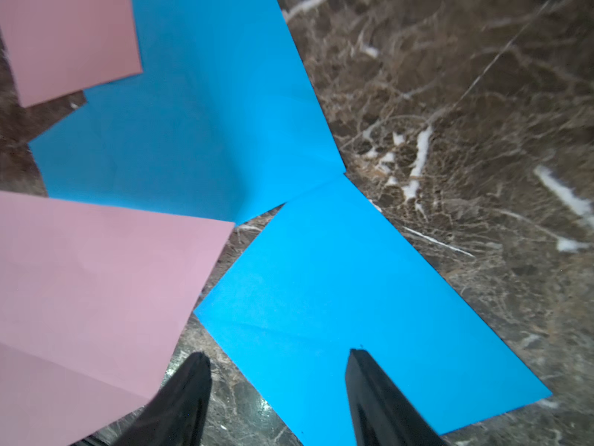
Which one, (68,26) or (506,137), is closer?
(506,137)

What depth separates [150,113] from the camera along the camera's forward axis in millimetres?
204

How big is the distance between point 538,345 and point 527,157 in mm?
104

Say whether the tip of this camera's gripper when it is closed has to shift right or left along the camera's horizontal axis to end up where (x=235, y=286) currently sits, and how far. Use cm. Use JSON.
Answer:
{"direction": "left", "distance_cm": 4.8}

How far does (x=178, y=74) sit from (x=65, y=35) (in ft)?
0.439

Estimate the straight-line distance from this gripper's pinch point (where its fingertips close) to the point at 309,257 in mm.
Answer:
101

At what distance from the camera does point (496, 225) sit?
15.3cm

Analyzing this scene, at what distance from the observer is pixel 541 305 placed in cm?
15.6

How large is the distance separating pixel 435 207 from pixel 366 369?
110 mm

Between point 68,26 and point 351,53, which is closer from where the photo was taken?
point 351,53

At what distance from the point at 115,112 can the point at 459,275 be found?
300 millimetres

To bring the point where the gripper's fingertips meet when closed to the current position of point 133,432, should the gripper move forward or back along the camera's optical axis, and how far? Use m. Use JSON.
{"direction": "back", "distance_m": 0.038}

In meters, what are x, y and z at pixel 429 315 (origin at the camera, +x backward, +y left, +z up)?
(-0.175, -0.088, -0.058)

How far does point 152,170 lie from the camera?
0.217 metres

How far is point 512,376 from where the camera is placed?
17.0 centimetres

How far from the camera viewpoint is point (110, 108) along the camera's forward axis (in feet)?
0.709

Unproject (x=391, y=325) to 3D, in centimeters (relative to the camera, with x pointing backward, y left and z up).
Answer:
(-18.5, -6.7, -6.8)

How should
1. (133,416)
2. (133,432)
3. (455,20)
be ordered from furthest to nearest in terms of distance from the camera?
(133,416), (455,20), (133,432)

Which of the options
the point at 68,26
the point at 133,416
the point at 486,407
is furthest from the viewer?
the point at 133,416

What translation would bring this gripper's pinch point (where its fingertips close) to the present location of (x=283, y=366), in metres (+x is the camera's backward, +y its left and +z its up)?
(-0.128, 0.006, -0.069)

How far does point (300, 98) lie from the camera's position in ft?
0.550

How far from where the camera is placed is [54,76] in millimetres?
228

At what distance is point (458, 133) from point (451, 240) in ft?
0.193

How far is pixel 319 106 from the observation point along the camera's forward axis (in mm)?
166

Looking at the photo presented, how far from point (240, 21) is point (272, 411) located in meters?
0.307

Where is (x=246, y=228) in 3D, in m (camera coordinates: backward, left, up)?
(-0.202, 0.042, -0.004)

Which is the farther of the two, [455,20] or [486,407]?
[486,407]
